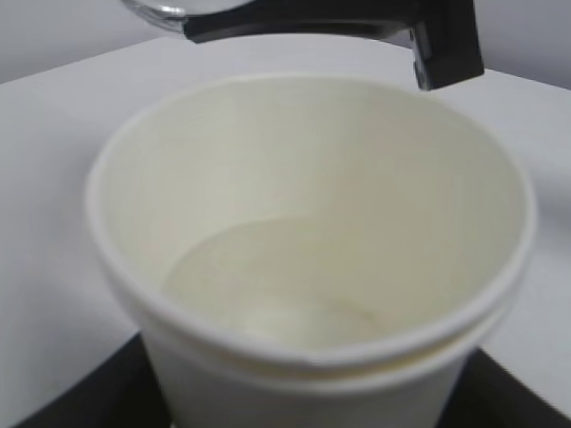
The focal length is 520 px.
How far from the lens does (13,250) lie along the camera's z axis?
0.801ft

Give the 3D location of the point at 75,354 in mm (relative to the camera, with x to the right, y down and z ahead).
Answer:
(-79, 53, 198)

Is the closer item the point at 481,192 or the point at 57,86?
the point at 481,192

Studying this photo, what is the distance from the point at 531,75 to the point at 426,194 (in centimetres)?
53.4

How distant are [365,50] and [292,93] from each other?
511 millimetres

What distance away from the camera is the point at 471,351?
102 millimetres

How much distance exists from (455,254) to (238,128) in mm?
54

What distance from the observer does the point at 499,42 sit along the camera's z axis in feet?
1.869

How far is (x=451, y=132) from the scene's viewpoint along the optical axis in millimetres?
103

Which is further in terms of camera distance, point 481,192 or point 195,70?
point 195,70

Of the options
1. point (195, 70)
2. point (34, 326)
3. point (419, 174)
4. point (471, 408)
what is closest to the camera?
point (471, 408)

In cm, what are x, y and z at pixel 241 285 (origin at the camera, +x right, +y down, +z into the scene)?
(-1.2, 1.9, 14.0)

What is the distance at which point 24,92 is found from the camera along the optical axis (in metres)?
0.397

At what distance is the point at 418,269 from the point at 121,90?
1.174ft

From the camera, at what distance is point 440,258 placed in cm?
11.3

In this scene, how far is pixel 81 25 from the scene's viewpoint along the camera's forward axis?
46.9cm

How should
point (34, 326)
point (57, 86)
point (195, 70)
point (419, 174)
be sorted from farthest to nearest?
point (195, 70)
point (57, 86)
point (34, 326)
point (419, 174)

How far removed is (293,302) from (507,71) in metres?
0.529

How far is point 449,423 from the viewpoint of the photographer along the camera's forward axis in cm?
10.2

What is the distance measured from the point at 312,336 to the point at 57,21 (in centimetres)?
41.0

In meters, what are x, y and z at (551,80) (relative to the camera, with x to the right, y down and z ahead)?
(0.288, -0.144, 0.559)

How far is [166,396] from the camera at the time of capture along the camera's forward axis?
10.8cm

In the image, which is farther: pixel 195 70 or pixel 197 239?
pixel 195 70
